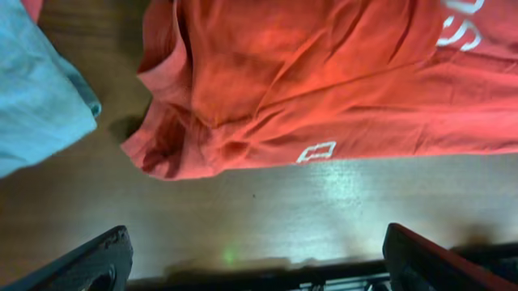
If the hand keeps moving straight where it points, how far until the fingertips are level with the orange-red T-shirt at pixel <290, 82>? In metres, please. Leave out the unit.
0.138
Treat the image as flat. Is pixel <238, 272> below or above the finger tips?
below
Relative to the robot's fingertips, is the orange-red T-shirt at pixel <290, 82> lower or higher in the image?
higher
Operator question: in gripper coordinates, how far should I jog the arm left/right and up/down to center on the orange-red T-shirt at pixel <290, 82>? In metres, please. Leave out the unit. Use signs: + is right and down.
0.024, -0.026
